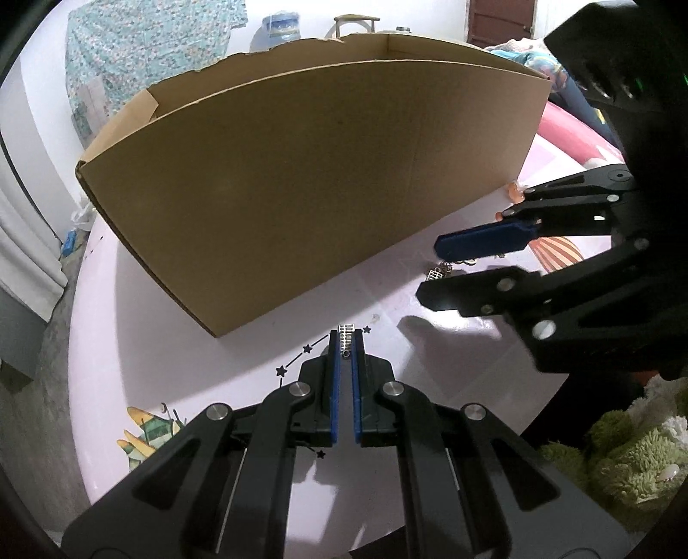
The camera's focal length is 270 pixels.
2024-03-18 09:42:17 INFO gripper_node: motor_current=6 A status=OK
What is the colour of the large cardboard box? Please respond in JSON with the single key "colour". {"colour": "brown"}
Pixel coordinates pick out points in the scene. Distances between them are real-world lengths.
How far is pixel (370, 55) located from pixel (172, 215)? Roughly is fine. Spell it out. Thirty-two centimetres
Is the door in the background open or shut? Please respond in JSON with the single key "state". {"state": "shut"}
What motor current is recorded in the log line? The recorded motor current is 6 A.
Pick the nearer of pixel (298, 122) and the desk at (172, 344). Pixel (298, 122)
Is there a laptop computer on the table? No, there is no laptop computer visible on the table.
